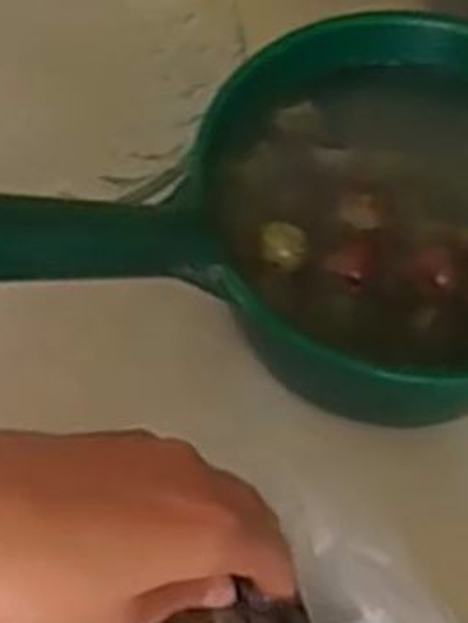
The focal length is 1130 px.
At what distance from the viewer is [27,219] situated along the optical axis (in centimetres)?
39.4

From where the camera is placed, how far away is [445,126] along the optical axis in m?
0.51

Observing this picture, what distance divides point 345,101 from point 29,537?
11.25 inches

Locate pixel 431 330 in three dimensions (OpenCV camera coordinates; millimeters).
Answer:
(80, 8, 457)

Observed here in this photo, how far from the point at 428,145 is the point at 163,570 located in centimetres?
26.0

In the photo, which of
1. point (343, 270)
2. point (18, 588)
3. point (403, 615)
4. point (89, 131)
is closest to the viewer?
point (18, 588)

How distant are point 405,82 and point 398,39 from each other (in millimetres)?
19

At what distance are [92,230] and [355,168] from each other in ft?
0.47

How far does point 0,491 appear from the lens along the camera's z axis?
307mm

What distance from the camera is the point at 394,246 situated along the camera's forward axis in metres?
0.47

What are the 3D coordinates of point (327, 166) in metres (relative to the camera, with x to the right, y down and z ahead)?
(0.041, -0.063, 0.499)

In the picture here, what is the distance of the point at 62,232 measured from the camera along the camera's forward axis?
403mm

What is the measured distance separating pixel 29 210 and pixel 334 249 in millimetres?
137

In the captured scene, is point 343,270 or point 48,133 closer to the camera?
point 343,270

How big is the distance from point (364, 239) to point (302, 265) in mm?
32

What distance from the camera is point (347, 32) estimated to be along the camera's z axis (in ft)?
1.70

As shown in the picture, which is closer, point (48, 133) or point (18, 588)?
point (18, 588)

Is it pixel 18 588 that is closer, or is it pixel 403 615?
pixel 18 588

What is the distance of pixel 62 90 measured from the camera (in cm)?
58.9

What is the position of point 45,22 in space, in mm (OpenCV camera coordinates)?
(-101, -155, 610)

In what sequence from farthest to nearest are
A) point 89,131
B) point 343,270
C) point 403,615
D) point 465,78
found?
point 89,131, point 465,78, point 343,270, point 403,615

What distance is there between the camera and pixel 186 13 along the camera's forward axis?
1.993 ft

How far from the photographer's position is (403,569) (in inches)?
15.34
